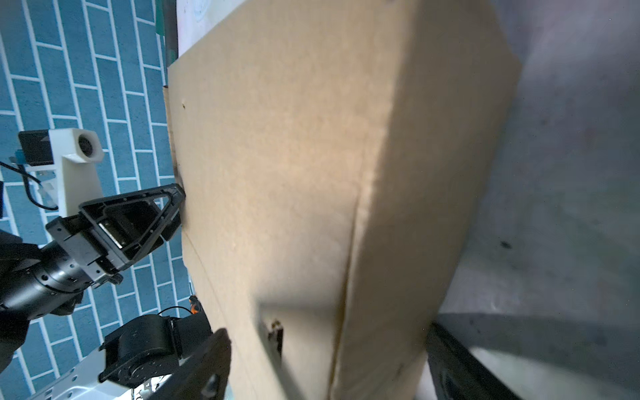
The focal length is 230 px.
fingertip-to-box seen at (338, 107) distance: 8.5 cm
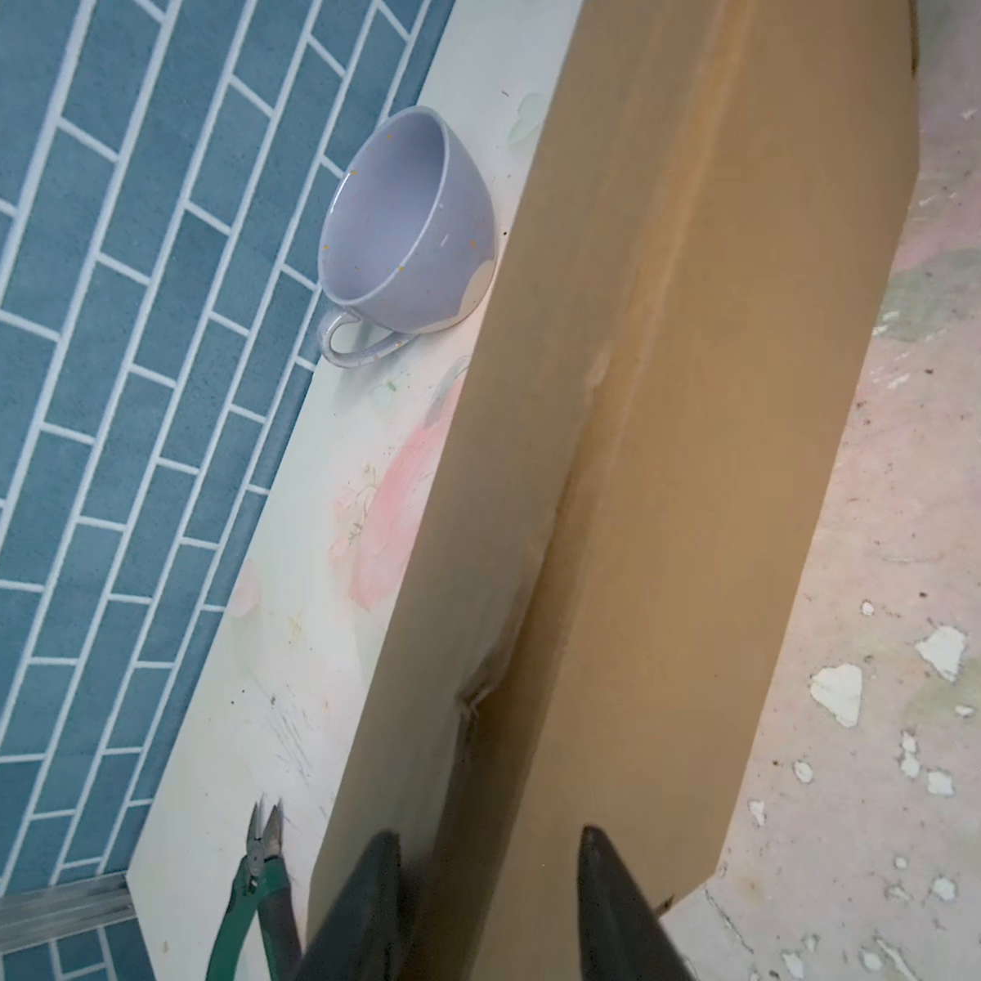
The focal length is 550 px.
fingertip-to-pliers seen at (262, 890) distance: 39.2 cm
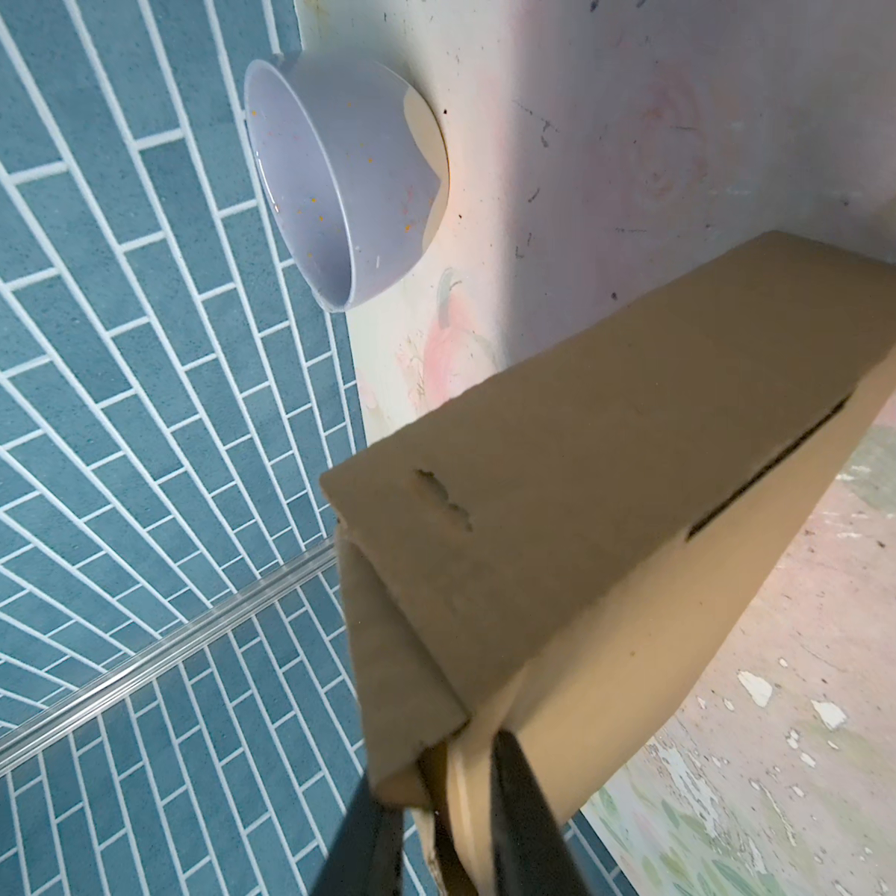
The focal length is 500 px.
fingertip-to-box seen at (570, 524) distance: 4.7 cm
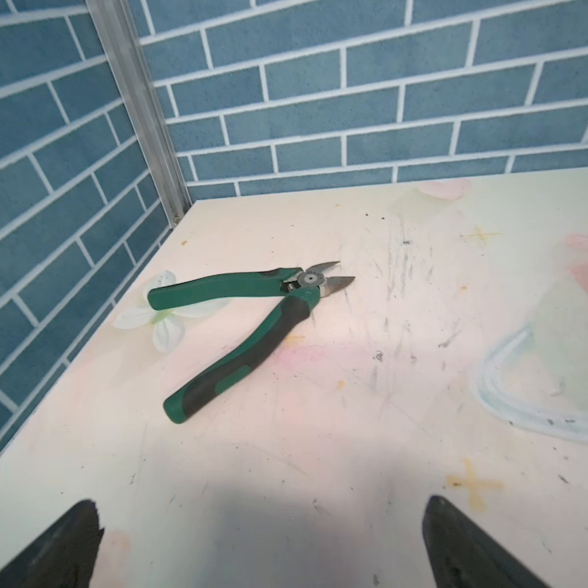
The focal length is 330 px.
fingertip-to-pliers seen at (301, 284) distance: 19.2 cm
